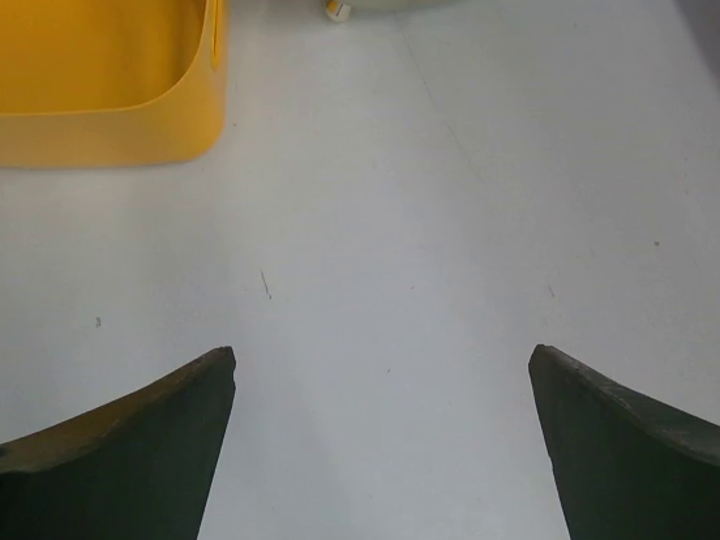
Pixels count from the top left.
Check whether the distance from the camera to point (461, 234) is below 100 centimeters. Write 1 for yes and 0 for no. Answer: 1
is point (16, 301) further away than 30 centimeters from cam
Write 1 for yes and 0 for no. Answer: 1
Point (17, 431) — depth in centimeters? Answer: In camera coordinates, point (17, 431) has a depth of 40.5 centimeters.
Report the depth value at point (307, 261). Answer in centimeters. Answer: From the lens, point (307, 261) is about 42.8 centimeters away.
Depth of point (12, 504) from the viewer in centimeters? Answer: The image puts point (12, 504) at a depth of 6.4 centimeters.
